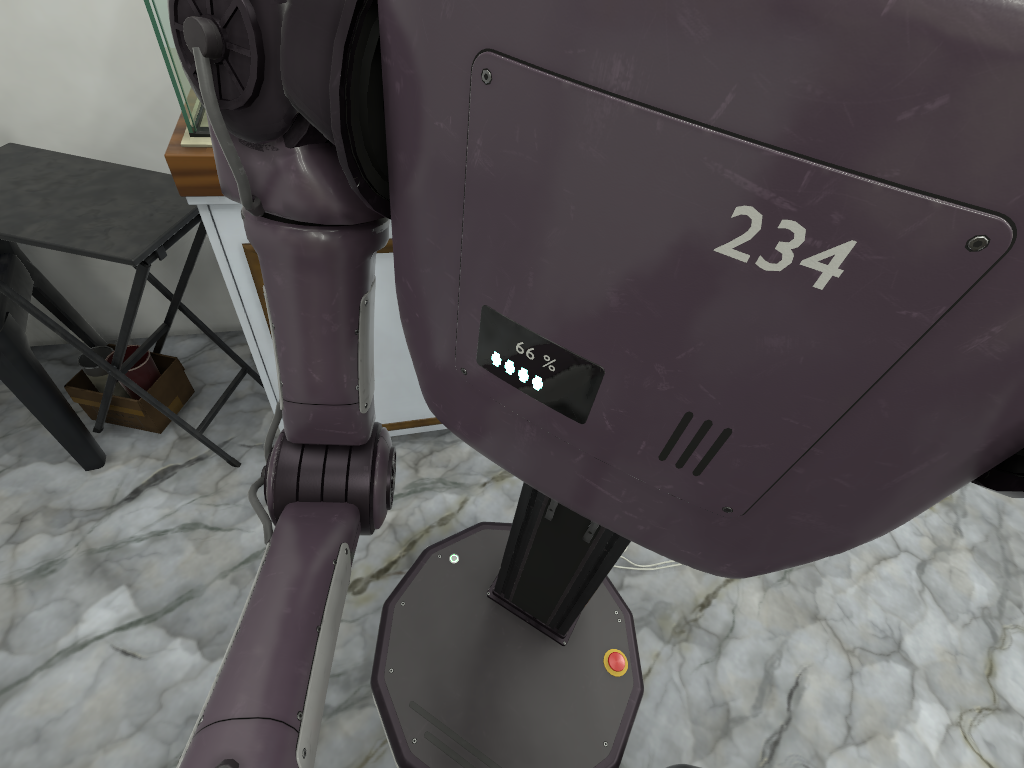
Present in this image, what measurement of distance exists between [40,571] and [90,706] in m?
0.364

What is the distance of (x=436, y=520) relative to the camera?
4.516 ft

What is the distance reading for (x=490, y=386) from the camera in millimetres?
262

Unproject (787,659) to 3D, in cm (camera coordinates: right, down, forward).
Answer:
(69.1, 69.1, 124.6)

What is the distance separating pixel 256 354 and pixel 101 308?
33.26 inches

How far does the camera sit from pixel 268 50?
22.0 cm

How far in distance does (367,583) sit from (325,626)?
3.452 ft

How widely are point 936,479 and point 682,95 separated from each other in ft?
0.559

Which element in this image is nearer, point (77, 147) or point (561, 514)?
point (561, 514)

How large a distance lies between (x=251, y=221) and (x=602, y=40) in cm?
22.6

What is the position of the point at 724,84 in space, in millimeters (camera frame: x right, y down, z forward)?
(55, -78, 130)

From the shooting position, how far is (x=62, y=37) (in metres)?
1.083

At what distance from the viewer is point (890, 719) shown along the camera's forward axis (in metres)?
1.184

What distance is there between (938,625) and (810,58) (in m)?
1.807

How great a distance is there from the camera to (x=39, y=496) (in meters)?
1.285

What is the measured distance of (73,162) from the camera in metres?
1.063

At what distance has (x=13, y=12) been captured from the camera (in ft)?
3.399

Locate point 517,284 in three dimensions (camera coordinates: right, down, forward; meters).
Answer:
(0.002, -0.042, 0.208)

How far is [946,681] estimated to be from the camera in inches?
49.55

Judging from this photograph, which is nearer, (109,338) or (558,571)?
(558,571)

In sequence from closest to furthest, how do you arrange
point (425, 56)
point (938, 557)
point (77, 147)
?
1. point (425, 56)
2. point (77, 147)
3. point (938, 557)

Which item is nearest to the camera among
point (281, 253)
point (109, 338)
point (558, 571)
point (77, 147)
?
point (281, 253)
